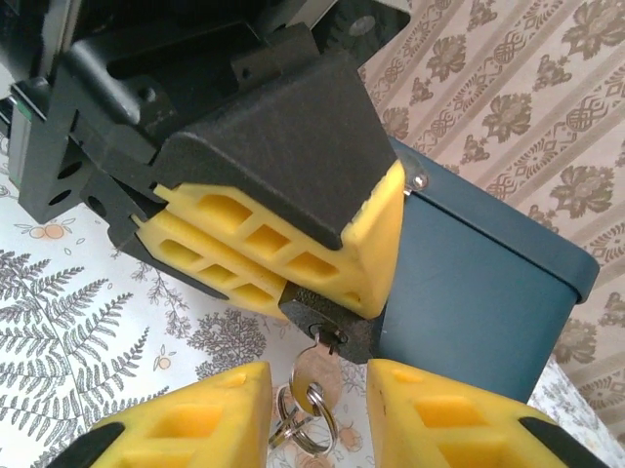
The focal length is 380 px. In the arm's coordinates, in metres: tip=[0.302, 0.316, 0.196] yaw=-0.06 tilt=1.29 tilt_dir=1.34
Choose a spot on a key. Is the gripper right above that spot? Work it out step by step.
Key: at (313, 371)
Where the gripper would land: (318, 380)
Gap right in the picture ≈ -0.001 m
Gap up in the picture ≈ 0.002 m
Picture right, in the arm's axes = (cos(yaw), sin(yaw)) = (cos(-0.06), sin(-0.06)) = (0.998, -0.060)
Picture up, in the arm's axes = (-sin(yaw), cos(yaw)) = (0.060, 0.998)
Move = gap right · picture right + gap up · picture up = -0.001 · (0.998, -0.060) + 0.002 · (0.060, 0.998) = (-0.001, 0.002) m
Target = tip + move = (0.302, 0.316) + (-0.001, 0.002) = (0.301, 0.318) m
Distance to move = √((-0.001)² + 0.002²) = 0.002 m
Lined up (within 0.02 m)? 0.002 < 0.02, so yes
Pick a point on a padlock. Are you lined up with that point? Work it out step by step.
Padlock: at (327, 314)
Where the gripper would land: (318, 380)
Gap right in the picture ≈ -0.002 m
Gap up in the picture ≈ 0.014 m
Picture right, in the arm's axes = (cos(yaw), sin(yaw)) = (cos(-0.06), sin(-0.06)) = (0.998, -0.060)
Picture up, in the arm's axes = (-sin(yaw), cos(yaw)) = (0.060, 0.998)
Move = gap right · picture right + gap up · picture up = -0.002 · (0.998, -0.060) + 0.014 · (0.060, 0.998) = (-0.001, 0.014) m
Target = tip + move = (0.302, 0.316) + (-0.001, 0.014) = (0.301, 0.330) m
Distance to move = √((-0.001)² + 0.014²) = 0.014 m
Lined up (within 0.02 m)? 0.014 < 0.02, so yes
